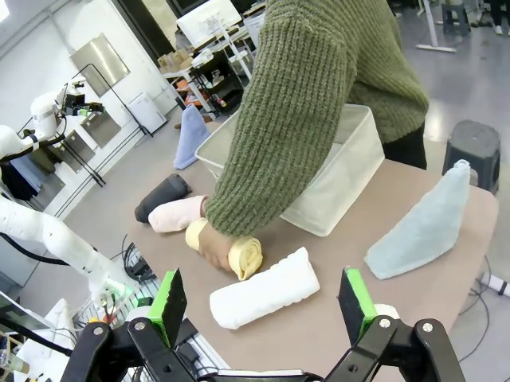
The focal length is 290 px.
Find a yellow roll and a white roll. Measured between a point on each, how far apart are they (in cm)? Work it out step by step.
Yellow roll: at (245, 256), depth ≈ 59.0 cm
White roll: at (264, 298), depth ≈ 50.3 cm
Offset across the image ≈ 7.1 cm
Depth offset = 59.0 − 50.3 = 8.7 cm
Straight-line distance = √(offset across the image² + depth offset²) = √(7.1² + 8.7²) = 11.2 cm
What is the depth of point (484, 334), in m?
0.908
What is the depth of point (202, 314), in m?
0.617
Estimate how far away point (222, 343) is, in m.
0.547
